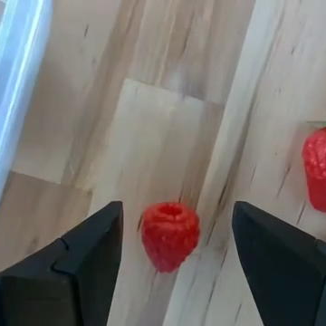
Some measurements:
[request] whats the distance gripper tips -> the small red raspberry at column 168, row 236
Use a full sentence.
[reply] The small red raspberry at column 168, row 236 sits 0.010 meters from the gripper's fingertips.
